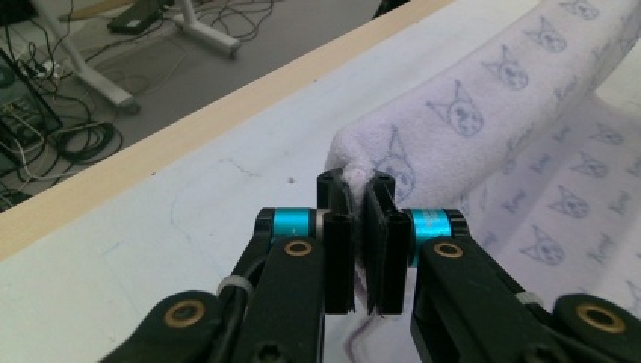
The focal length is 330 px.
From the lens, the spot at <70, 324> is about 207 mm away.
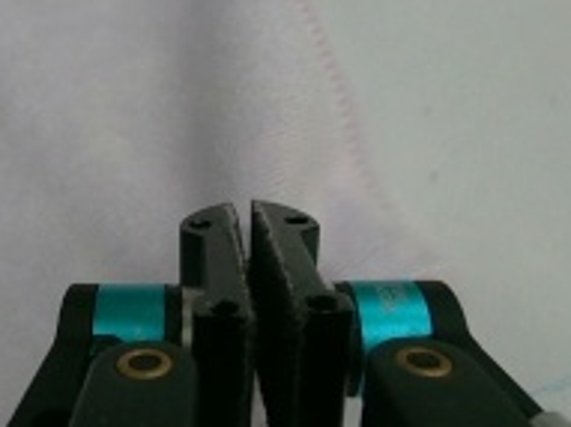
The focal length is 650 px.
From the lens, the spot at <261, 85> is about 167 mm away.
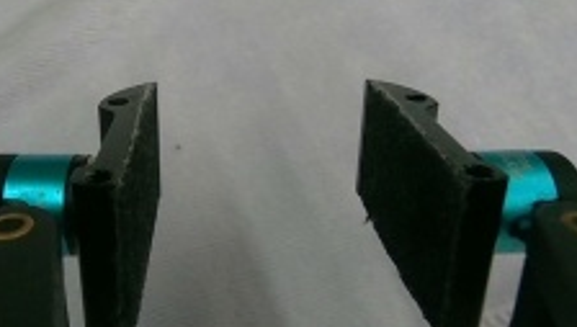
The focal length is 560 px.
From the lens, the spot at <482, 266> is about 78 mm away.
